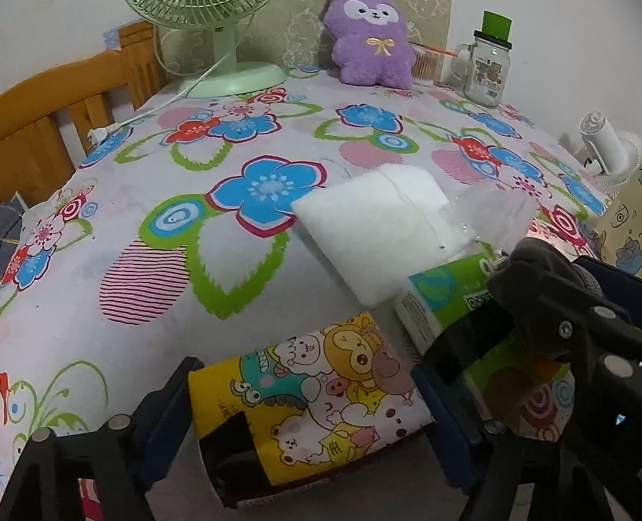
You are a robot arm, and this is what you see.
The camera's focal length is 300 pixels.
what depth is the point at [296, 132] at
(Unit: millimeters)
274 mm
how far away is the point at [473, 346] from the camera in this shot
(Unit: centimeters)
10.3 cm
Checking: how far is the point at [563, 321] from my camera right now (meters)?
0.066 m
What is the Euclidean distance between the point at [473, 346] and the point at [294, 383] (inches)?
2.7 in
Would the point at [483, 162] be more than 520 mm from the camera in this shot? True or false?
false
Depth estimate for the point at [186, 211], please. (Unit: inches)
7.3 in
